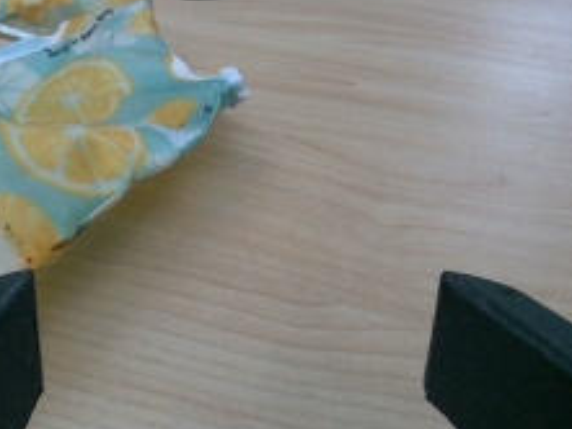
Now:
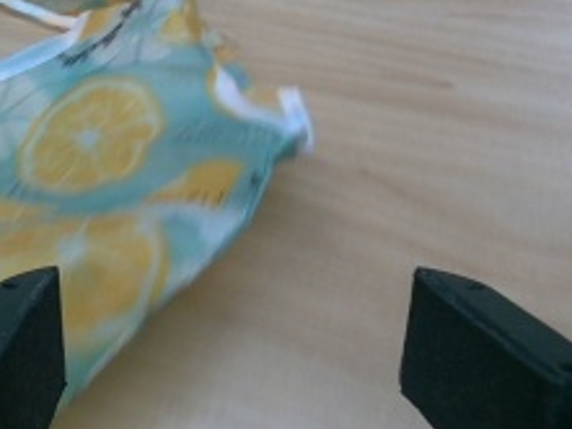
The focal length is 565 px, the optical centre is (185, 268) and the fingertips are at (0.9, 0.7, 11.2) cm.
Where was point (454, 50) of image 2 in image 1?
[353, 62]
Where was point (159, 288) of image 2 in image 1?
[139, 168]
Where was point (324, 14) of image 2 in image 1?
[252, 39]
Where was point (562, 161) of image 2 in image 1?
[437, 129]
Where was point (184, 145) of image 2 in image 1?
[150, 96]
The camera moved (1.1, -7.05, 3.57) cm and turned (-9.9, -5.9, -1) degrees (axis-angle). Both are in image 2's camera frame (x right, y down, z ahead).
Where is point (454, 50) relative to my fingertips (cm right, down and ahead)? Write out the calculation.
Same point in image 1: (353, 62)
Lens distortion: small
Without the rotation = (353, 62) rotated by (9.9, 5.9, 1) degrees = (441, -65)
Disparity in y = -65 − 50 = -115 px
Pixels from centre = -65 − 268 = -333 px
Depth = (focal length × move down − pixels from centre × move ahead) ÷ disparity = (565 × (-7.05) − (-333) × 3.57) ÷ (-115) = (-3983.25 − (-1188.81)) ÷ (-115) = -2794.44 ÷ (-115) = 24.3 cm
Right of the camera ≈ 11.7 cm
Down from the camera ≈ -9.5 cm
Offset = (right, down, depth) − fingertips = (11.7, -9.5, 24.3) − (0.9, 0.7, 11.2) = (10.8, -10.2, 13.1) cm
Would the fingertips close on that exact spot? no
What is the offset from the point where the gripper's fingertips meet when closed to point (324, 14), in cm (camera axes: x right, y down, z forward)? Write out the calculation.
Same point in image 1: (252, 39)
Lens distortion: small
Without the rotation = (252, 39) rotated by (9.9, 5.9, 1) degrees = (327, -89)
Disparity in y = -89 − 14 = -103 px
Pixels from centre = -89 − 268 = -357 px
Depth = (focal length × move down − pixels from centre × move ahead) ÷ disparity = (565 × (-7.05) − (-357) × 3.57) ÷ (-103) = (-3983.25 − (-1274.49)) ÷ (-103) = -2708.76 ÷ (-103) = 26.3 cm
Right of the camera = (x − centre x) × depth ÷ focal length = (324 − 185) × 26.3 ÷ 565 = 6.5 cm
Down from the camera = (y − centre y) × depth ÷ focal length = (14 − 268) × 26.3 ÷ 565 = -11.8 cm
Offset = (right, down, depth) − fingertips = (6.5, -11.8, 26.3) − (0.9, 0.7, 11.2) = (5.6, -12.5, 15.1) cm
Would the fingertips close on that exact spot? no
